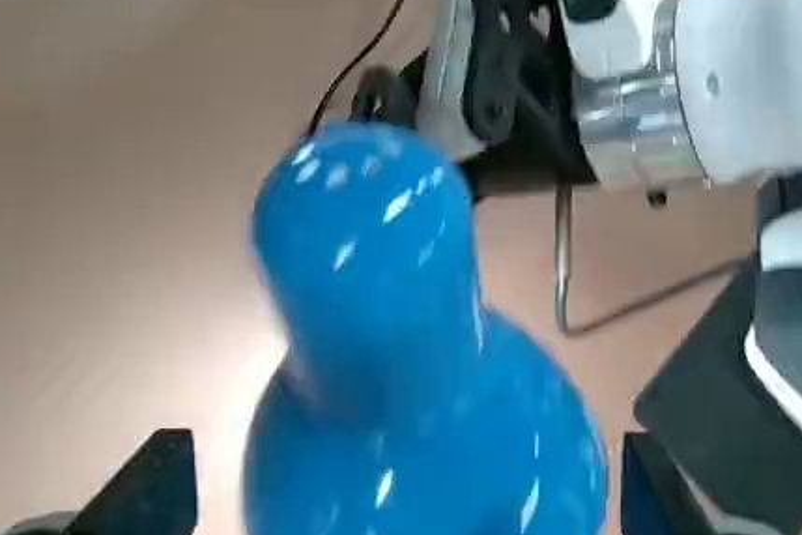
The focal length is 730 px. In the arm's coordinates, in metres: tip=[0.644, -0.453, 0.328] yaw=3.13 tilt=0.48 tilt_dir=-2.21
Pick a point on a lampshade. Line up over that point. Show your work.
Lampshade: at (412, 404)
Spot straight below the gripper: (413, 441)
Offset right in the image ~ -0.002 m
Offset up in the image ~ 0.008 m
Image right, in the arm's axes = (cos(yaw), sin(yaw)) = (cos(3.13), sin(3.13)) = (-1.000, 0.012)
Image up, in the arm's axes = (-sin(yaw), cos(yaw)) = (-0.012, -1.000)
Move = offset right * image right + offset up * image up = -0.002 * (-1.000, 0.012) + 0.008 * (-0.012, -1.000) = (0.002, -0.008) m
New position = tip + move = (0.644, -0.453) + (0.002, -0.008) = (0.646, -0.461) m
Length of the move = sqrt(0.002**2 + (-0.008)**2) = 0.008 m
Lined up already (within 0.02 m)? 0.008 < 0.02, so yes
